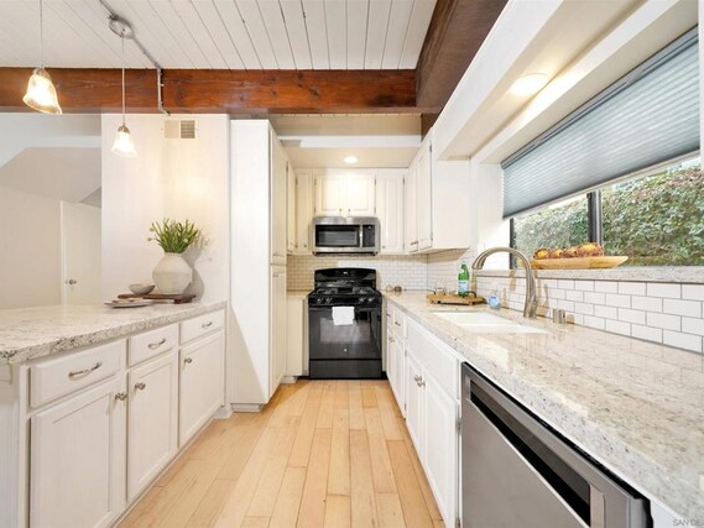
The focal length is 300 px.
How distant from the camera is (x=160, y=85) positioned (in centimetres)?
220

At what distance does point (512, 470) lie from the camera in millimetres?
754

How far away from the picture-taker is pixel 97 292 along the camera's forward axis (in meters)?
4.26

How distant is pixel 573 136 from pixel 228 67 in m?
2.32

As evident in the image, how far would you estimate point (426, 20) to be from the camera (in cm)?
183

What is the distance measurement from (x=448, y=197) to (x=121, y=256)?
8.52ft

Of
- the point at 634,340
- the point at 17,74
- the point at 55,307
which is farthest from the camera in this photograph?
the point at 17,74

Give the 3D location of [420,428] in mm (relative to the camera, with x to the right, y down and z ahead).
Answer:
(353, 866, 1597)

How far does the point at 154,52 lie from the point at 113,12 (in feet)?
1.10

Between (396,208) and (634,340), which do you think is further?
(396,208)

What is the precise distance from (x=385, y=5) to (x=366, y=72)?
589 mm

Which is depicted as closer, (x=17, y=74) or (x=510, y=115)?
(x=510, y=115)

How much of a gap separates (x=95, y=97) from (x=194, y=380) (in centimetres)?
224

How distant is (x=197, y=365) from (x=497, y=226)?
7.59 feet

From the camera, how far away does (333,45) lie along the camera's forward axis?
6.60ft

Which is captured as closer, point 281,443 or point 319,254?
point 281,443

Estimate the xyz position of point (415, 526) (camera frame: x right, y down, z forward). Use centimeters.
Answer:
(28, 116, 134)

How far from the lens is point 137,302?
179 centimetres

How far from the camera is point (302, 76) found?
7.46 ft

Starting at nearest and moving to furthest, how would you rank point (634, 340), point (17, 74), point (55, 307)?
point (634, 340) → point (55, 307) → point (17, 74)

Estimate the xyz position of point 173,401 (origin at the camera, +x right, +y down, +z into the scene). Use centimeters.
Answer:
(-100, 77, 163)

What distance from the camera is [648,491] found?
39 centimetres

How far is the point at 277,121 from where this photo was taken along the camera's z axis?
2862 mm
